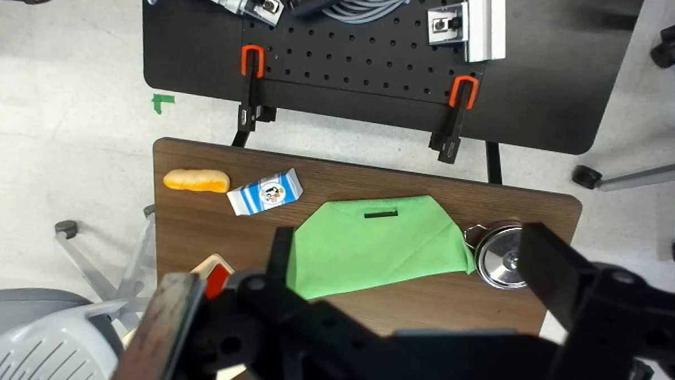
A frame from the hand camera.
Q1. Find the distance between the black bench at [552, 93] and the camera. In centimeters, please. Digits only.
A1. 51.5

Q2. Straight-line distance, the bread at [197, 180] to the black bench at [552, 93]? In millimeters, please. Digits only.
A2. 501

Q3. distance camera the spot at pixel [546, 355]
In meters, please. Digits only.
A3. 0.087

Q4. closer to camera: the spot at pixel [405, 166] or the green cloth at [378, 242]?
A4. green cloth at [378, 242]

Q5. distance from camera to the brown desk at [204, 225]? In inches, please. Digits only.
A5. 26.3

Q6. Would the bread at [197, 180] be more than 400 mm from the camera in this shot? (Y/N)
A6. Y

